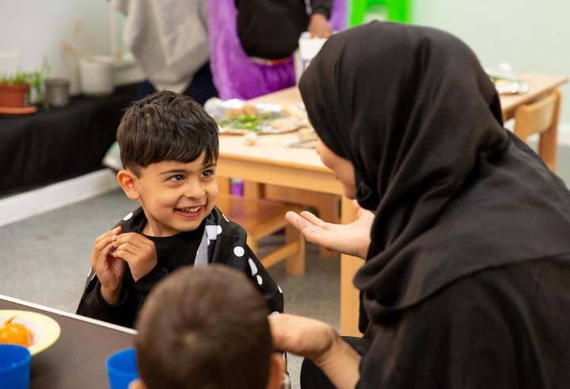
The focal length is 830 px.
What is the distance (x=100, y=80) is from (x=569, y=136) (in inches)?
117

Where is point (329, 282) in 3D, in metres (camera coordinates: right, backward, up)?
(0.18, -3.41, -0.36)

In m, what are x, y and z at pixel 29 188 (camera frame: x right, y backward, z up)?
(-1.31, -4.25, 0.03)

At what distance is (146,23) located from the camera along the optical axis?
13.8ft

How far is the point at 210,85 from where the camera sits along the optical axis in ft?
14.0

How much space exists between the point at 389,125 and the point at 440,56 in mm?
129

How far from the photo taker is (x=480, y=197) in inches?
49.6

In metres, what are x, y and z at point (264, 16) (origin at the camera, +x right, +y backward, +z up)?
(-0.09, -3.74, 0.80)

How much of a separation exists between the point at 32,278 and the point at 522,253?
262cm

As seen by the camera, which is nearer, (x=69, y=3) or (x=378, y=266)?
(x=378, y=266)

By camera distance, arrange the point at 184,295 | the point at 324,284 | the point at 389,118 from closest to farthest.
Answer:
1. the point at 184,295
2. the point at 389,118
3. the point at 324,284

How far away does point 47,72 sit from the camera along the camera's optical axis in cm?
471

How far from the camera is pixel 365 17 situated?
201 inches

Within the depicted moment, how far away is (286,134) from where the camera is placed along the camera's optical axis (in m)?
2.87

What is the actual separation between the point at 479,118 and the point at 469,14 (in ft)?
14.7

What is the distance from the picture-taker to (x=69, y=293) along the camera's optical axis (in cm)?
328

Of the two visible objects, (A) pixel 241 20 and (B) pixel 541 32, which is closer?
(A) pixel 241 20

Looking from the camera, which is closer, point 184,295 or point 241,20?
point 184,295

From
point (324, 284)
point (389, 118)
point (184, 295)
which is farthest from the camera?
point (324, 284)

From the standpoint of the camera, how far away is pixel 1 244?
3.78 meters

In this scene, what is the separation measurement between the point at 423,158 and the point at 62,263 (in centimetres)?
264

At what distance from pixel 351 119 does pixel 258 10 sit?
2521 millimetres

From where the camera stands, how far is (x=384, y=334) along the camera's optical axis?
1301 millimetres
